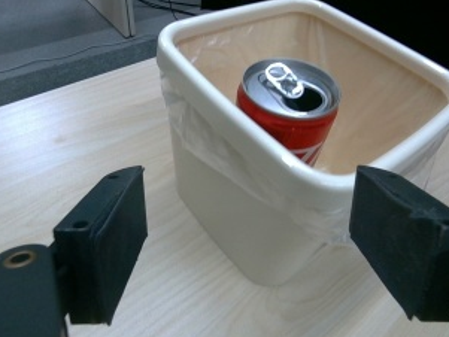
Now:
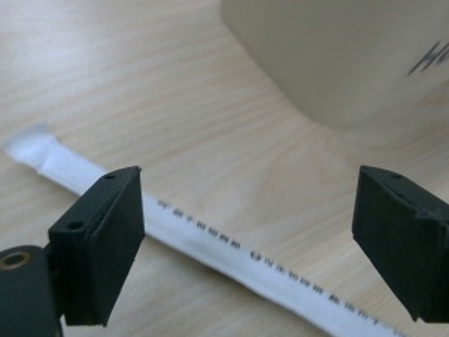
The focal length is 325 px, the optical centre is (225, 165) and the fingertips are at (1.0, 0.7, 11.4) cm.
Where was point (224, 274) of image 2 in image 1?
out of view
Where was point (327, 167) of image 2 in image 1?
[268, 326]
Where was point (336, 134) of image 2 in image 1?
[272, 294]
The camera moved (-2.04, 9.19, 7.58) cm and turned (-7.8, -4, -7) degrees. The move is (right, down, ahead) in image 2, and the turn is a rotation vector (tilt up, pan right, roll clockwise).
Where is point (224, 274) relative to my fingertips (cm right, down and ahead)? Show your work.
Same point in image 1: out of view, so can't triangulate
Depth by eye ≈ 14.5 cm
Right of the camera = (x - centre x) × depth / focal length = (224 - 225) × 14.5 / 325 = 0.0 cm
Down from the camera = (y - centre y) × depth / focal length = (274 - 165) × 14.5 / 325 = 4.9 cm
From the fingertips = (right, down, depth) - fingertips = (0.0, 4.9, 14.5) - (1.0, 0.7, 11.4) = (-1.0, 4.2, 3.1) cm
Between the fingers? no
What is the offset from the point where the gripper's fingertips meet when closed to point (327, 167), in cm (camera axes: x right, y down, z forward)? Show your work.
Same point in image 1: (268, 326)
Lens distortion: small
Without the rotation = (268, 326) rotated by (7.8, 4, 7) degrees = (272, 280)
Disparity in y = 280 - 167 = 113 px
Pixels from centre = 280 - 165 = 115 px
Depth = (focal length × move down - pixels from centre × move ahead) / disparity = (325 × 9.19 - 115 × 7.58) / 113 = (2986.75 - 871.7) / 113 = 2115.05 / 113 = 18.7 cm
Right of the camera = (x - centre x) × depth / focal length = (327 - 225) × 18.7 / 325 = 5.9 cm
Down from the camera = (y - centre y) × depth / focal length = (167 - 165) × 18.7 / 325 = 0.1 cm
From the fingertips = (right, down, depth) - fingertips = (5.9, 0.1, 18.7) - (1.0, 0.7, 11.4) = (4.9, -0.6, 7.3) cm
Between the fingers? no
